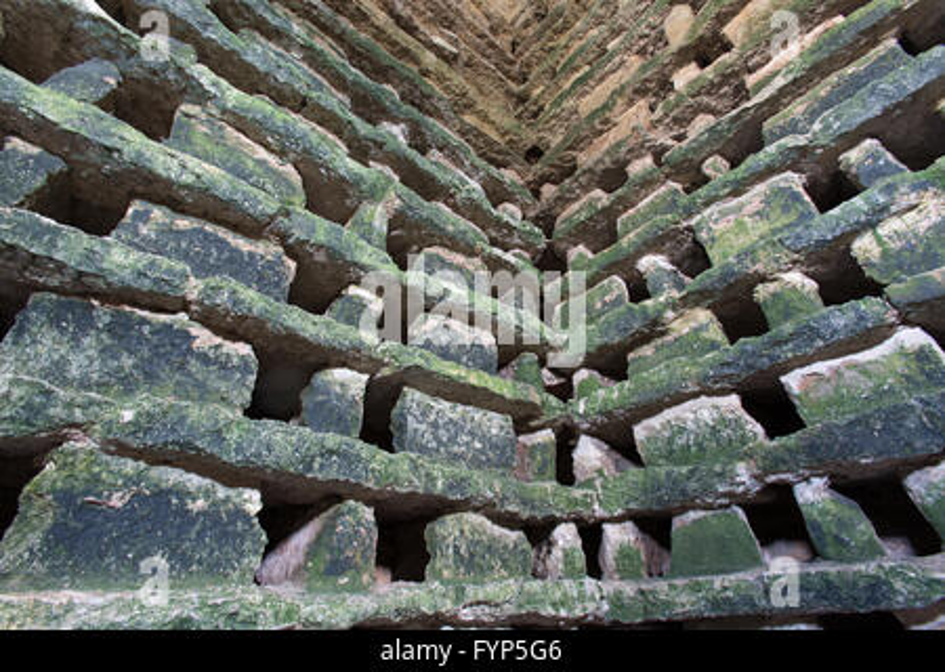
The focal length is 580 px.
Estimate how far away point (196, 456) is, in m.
0.824
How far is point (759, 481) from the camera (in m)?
1.013
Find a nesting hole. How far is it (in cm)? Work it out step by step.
Position in the image: (893, 513)
Edge pixels: (834, 484), (939, 551)
Apparent size = √((939 − 834)² + (551 − 484)²) = 125 px
Physical size ≈ 20.7 cm
Depth = focal length × physical size ÷ apparent size = 580 × 20.7 ÷ 125 = 96.0 cm
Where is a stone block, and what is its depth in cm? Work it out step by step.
Position in the image: (206, 248)
Edge pixels: (122, 219), (292, 278)
Apparent size = √((292 − 122)² + (278 − 219)²) = 180 px
Physical size ≈ 32.0 cm
Depth = focal length × physical size ÷ apparent size = 580 × 32.0 ÷ 180 = 103.1 cm
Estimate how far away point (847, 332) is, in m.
0.998
